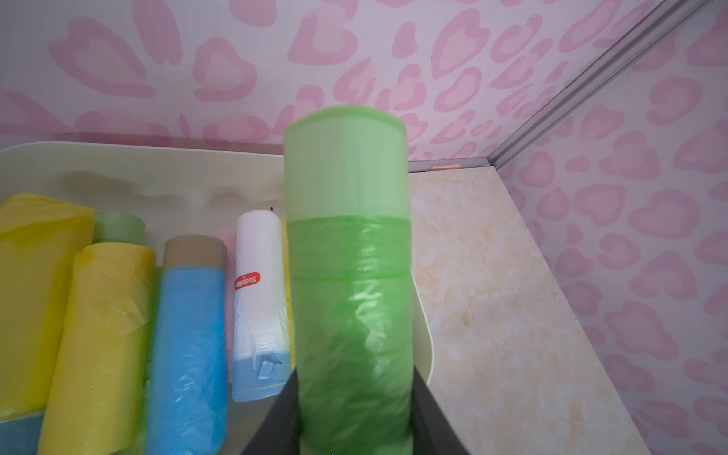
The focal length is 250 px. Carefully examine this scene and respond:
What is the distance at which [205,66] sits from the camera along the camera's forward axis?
23.3 centimetres

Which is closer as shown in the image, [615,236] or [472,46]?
[472,46]

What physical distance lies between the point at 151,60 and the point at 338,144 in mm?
259

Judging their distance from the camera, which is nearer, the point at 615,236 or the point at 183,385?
the point at 183,385

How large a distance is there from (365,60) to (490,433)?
444mm

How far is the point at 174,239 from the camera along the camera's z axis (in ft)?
0.689

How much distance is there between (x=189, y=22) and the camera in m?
0.202

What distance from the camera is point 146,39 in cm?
20.2

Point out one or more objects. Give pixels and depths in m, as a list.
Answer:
- table (512,295): 0.421 m

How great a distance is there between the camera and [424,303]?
0.357 m

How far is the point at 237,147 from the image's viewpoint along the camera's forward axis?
12.72 inches

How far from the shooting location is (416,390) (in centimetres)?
7.5

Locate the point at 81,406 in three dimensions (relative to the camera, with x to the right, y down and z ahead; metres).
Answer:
(-0.168, 0.103, 0.155)

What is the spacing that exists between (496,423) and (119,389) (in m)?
0.395

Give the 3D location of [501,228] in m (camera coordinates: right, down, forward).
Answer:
(0.274, 0.002, 0.478)

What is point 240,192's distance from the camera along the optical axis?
0.311m

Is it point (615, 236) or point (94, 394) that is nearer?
point (94, 394)

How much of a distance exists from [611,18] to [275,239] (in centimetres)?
50.6
